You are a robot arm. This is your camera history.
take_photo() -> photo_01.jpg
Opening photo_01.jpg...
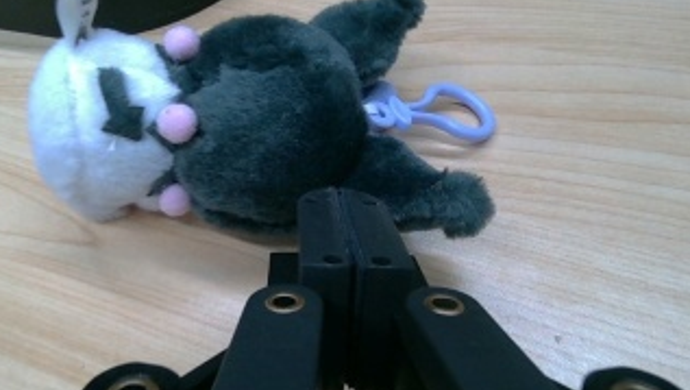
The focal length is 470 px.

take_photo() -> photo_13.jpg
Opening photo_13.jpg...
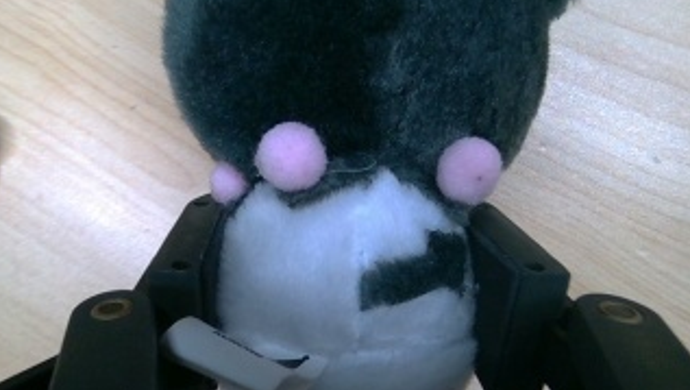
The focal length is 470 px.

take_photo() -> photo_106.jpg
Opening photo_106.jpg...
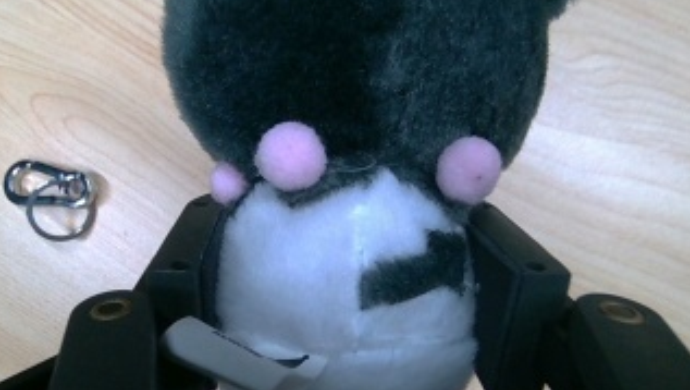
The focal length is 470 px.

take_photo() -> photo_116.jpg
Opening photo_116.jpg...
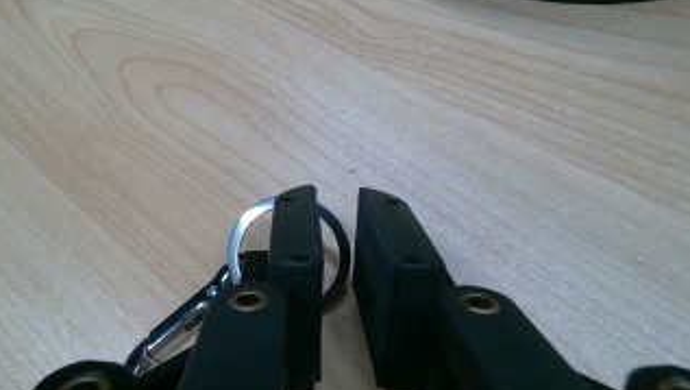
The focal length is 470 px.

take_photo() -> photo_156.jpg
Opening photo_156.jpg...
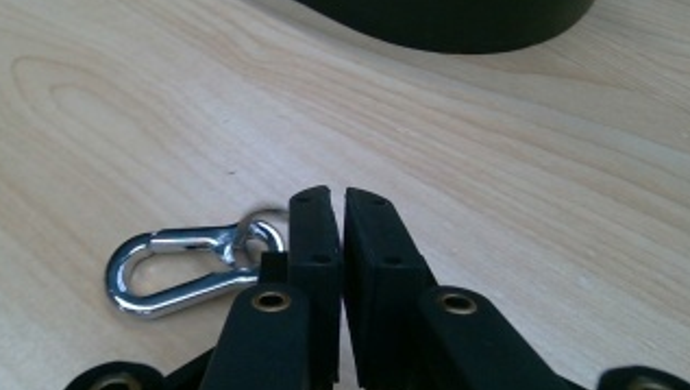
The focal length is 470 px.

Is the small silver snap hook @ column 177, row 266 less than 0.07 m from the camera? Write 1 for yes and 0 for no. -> 0
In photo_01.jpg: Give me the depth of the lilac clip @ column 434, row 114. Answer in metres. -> About 0.174 m
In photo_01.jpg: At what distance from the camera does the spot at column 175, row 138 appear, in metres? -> About 0.122 m
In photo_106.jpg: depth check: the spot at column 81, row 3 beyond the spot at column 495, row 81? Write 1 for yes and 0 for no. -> 1
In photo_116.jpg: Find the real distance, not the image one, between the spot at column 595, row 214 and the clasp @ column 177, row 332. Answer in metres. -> About 0.104 m
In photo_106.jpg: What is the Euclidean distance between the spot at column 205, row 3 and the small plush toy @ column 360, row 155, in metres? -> About 0.029 m
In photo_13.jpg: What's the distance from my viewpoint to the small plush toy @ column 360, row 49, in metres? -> About 0.061 m
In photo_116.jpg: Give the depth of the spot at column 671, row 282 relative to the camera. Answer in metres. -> About 0.113 m
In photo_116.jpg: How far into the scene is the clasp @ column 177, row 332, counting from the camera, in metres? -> About 0.101 m
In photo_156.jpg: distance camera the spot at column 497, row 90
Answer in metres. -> About 0.181 m
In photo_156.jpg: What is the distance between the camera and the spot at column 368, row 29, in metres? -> About 0.187 m
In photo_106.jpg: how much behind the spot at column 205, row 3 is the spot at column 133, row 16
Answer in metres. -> About 0.166 m
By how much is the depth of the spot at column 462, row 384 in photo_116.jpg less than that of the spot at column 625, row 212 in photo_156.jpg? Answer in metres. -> 0.095 m
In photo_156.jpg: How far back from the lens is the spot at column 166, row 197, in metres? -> About 0.140 m
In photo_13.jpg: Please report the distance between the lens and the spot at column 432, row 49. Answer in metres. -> About 0.061 m
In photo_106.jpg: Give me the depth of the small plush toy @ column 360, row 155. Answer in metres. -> About 0.067 m
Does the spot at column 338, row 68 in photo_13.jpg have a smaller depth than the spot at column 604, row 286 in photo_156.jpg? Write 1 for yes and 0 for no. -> 1
